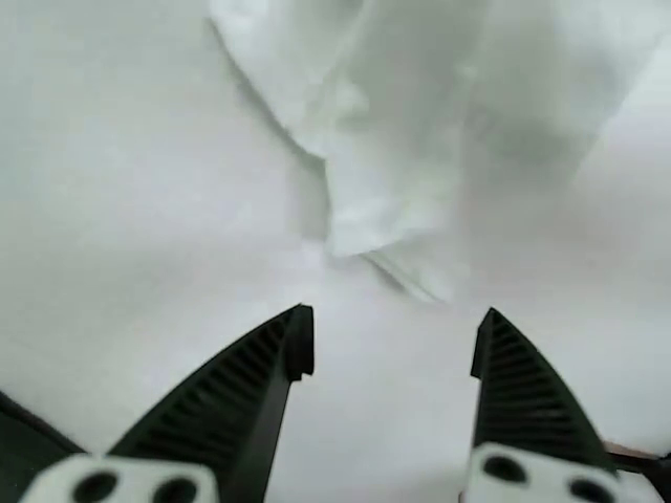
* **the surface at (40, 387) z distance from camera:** 24.3 centimeters
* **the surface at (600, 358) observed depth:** 23.1 centimeters
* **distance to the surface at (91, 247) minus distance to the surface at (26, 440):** -3.6 centimeters
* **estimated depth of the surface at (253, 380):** 10.0 centimeters
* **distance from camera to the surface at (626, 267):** 21.3 centimeters
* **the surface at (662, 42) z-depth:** 17.7 centimeters
